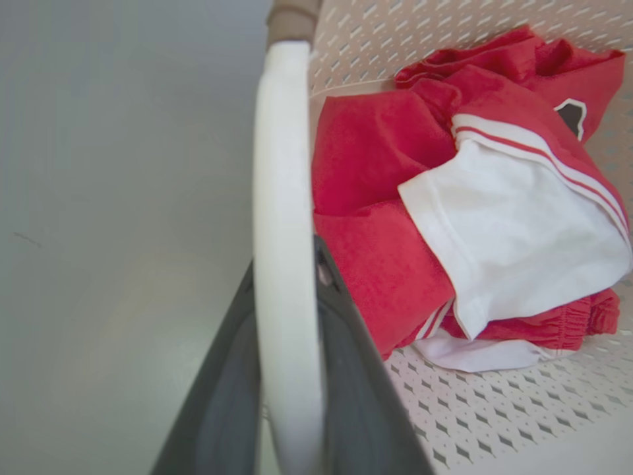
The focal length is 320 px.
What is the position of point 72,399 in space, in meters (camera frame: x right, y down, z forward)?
(-0.166, 0.112, 0.202)

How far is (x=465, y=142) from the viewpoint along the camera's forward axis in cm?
16.0

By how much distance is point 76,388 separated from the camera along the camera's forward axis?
0.201m

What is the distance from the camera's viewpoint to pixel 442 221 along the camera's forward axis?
174mm

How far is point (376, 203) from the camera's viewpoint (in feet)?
0.577

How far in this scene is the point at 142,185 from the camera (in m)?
0.192

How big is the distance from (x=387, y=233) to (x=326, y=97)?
8.2cm

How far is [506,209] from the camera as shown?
0.177 meters

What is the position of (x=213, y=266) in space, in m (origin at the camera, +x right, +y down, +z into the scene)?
(-0.070, 0.020, 0.214)

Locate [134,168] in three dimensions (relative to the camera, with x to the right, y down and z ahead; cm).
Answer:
(-11.3, -4.3, 18.9)

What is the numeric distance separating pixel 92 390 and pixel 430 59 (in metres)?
0.297

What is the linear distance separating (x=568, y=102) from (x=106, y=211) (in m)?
0.283

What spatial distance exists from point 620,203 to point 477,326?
10.8cm

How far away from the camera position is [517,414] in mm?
181

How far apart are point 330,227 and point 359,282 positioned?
0.104ft

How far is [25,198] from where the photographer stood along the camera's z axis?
0.172m

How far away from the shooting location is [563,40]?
17.5 centimetres

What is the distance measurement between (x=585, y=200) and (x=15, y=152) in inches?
12.78
